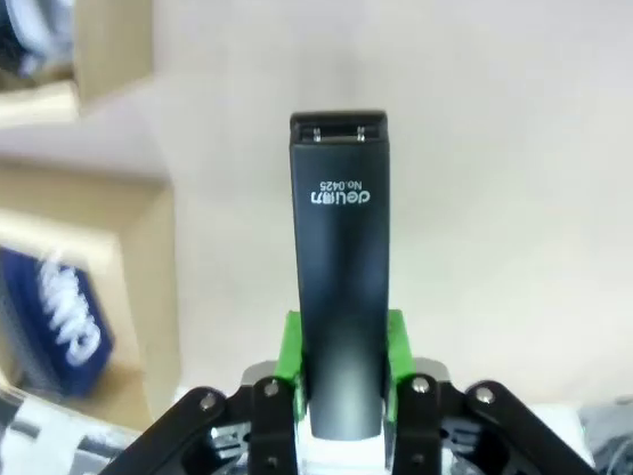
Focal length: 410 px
Comparing pixel 21,278 with pixel 88,34, the object at greater depth is pixel 21,278.
Comparing pixel 152,42 with pixel 411,428, the object at greater depth is pixel 152,42.
The range from the camera to pixel 97,190 is 26 cm.
From pixel 97,190 to pixel 21,278 it is 10 cm.
Pixel 368,98 has a depth from the camera of 25 cm.
A straight line from pixel 88,34 to pixel 411,428 would be 21 cm long.
A straight line from pixel 368,98 to pixel 152,294 would be 20 cm long.
